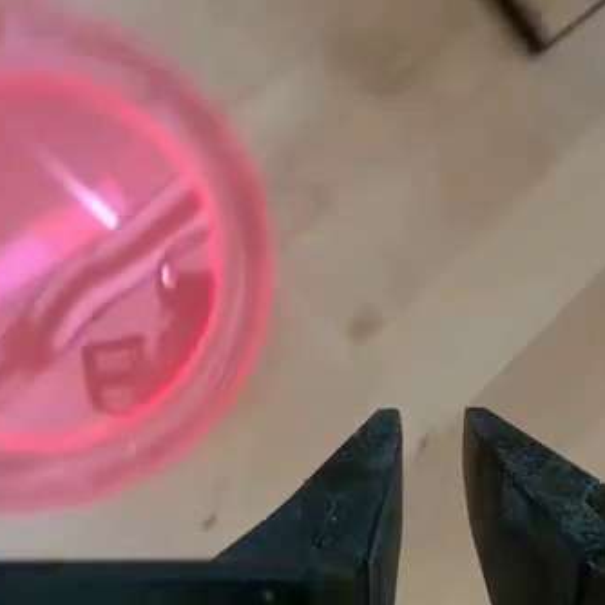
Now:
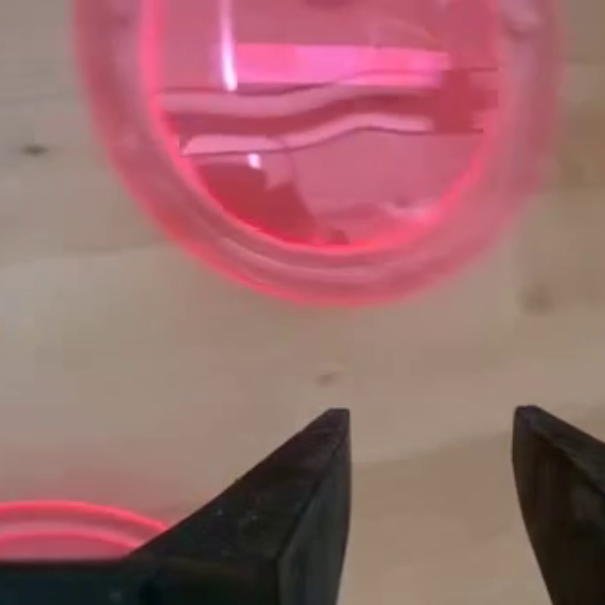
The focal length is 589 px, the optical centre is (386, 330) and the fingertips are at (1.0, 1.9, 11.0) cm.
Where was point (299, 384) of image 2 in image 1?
[190, 538]
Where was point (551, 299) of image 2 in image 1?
[376, 316]
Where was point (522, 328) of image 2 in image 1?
[363, 356]
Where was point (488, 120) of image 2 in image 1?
[203, 223]
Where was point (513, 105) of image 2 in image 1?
[213, 194]
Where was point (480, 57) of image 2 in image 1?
[157, 173]
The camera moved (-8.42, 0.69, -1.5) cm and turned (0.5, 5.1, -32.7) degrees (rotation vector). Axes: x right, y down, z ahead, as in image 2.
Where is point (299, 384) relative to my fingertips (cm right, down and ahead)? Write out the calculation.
In image 1: (190, 538)
Lens distortion: small
Corrected for the turn = (190, 538) rotated by (-0.5, -5.1, 32.7) degrees = (44, 392)
Shift in x = 44 - 299 = -255 px
Pixels from centre = 44 - 386 = -342 px
Depth = (focal length · move right - pixels from centre · move ahead) / shift = (589 · (-8.42) - (-342) · (-1.5)) / (-255) = (-4959.38 - 513) / (-255) = -5472.38 / (-255) = 21.5 cm
Right of the camera = (x - centre x) · depth / focal length = (299 - 386) · 21.5 / 589 = -3.2 cm
Down from the camera = (y - centre y) · depth / focal length = (384 - 330) · 21.5 / 589 = 2.0 cm
From the fingertips = (right, down, depth) - fingertips = (-3.2, 2.0, 21.5) - (1.0, 1.9, 11.0) = (-4.2, 0.1, 10.5) cm
If I closed now, would that point be between the fingertips? no
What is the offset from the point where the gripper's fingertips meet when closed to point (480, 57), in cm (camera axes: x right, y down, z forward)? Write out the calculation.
In image 1: (157, 173)
Lens distortion: small
Corrected for the turn = (157, 173) rotated by (-0.5, -5.1, 32.7) degrees = (223, 57)
Shift in x = 223 - 480 = -257 px
Pixels from centre = 223 - 386 = -163 px
Depth = (focal length · move right - pixels from centre · move ahead) / shift = (589 · (-8.42) - (-163) · (-1.5)) / (-257) = (-4959.38 - 244.5) / (-257) = -5203.88 / (-257) = 20.2 cm
Right of the camera = (x - centre x) · depth / focal length = (480 - 386) · 20.2 / 589 = 3.2 cm
Down from the camera = (y - centre y) · depth / focal length = (57 - 330) · 20.2 / 589 = -9.4 cm
From the fingertips = (right, down, depth) - fingertips = (3.2, -9.4, 20.2) - (1.0, 1.9, 11.0) = (2.2, -11.3, 9.2) cm
If I closed now, would that point be between the fingertips? no
